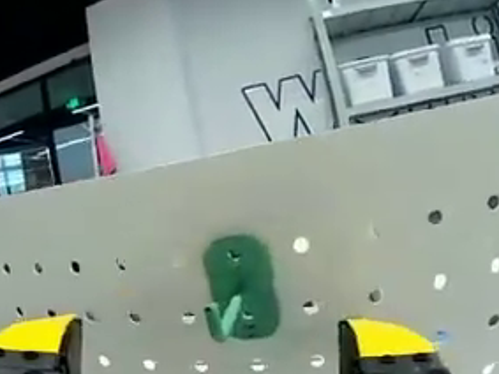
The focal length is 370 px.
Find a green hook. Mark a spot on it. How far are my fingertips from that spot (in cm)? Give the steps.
Where the fingertips would meet: at (233, 300), depth ≈ 12.8 cm
Green hook: at (238, 286), depth ≈ 13.7 cm
Forward = object depth − fingertip depth = 13.7 − 12.8 = 0.9 cm
Right of the fingertips ≈ 0.3 cm
Down from the fingertips ≈ -0.2 cm
Total distance = √(forward² + right² + down²) = √(0.9² + 0.3² + (-0.2)²) = 1.0 cm
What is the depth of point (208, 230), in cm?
14.1
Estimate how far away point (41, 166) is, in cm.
368.8
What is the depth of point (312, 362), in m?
0.13
